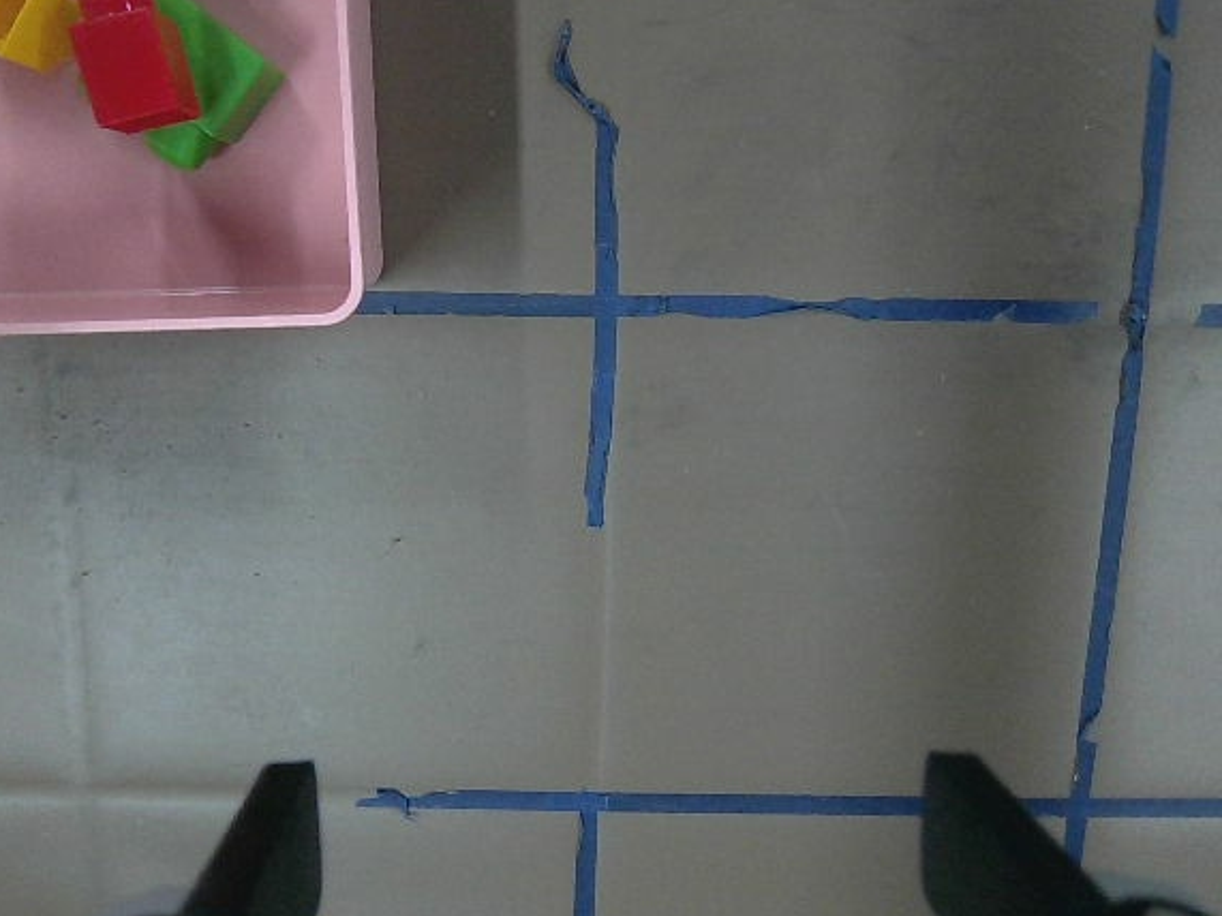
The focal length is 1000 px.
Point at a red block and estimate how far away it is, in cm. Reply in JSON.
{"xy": [123, 46], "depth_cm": 36.8}
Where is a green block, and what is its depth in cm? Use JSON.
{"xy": [219, 82], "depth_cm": 39.8}
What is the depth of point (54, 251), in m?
0.440
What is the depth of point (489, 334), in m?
0.448
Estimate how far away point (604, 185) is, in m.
0.437
